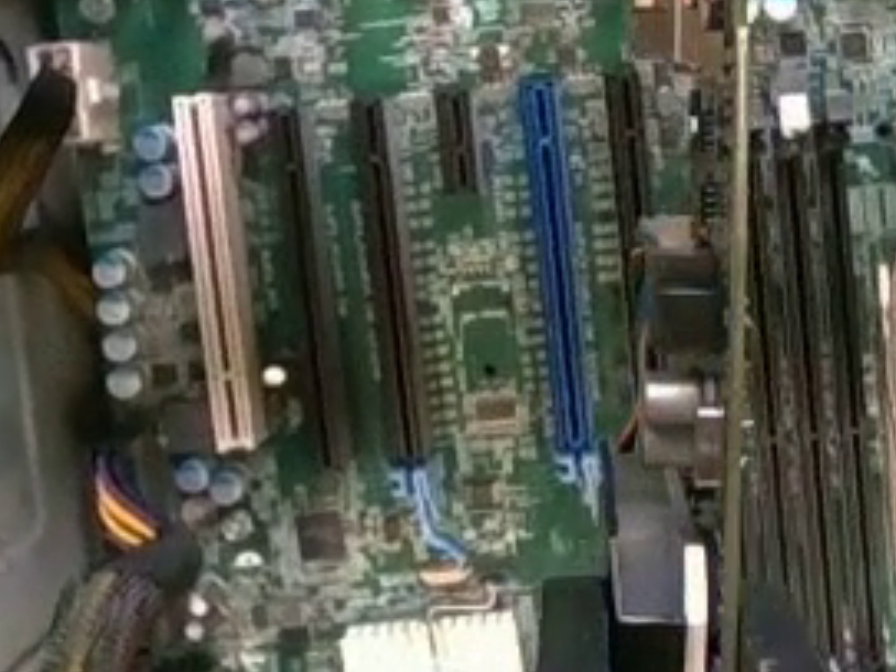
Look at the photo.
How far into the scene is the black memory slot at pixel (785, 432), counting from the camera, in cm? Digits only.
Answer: 32.2
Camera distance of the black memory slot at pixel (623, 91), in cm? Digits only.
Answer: 30.8
